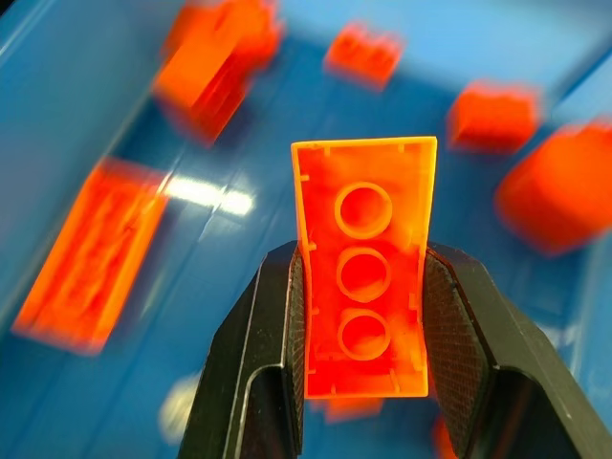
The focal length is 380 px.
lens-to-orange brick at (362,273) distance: 93 mm
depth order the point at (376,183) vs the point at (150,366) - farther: The point at (150,366)
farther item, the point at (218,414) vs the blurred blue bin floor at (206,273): The blurred blue bin floor at (206,273)
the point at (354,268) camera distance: 93 mm
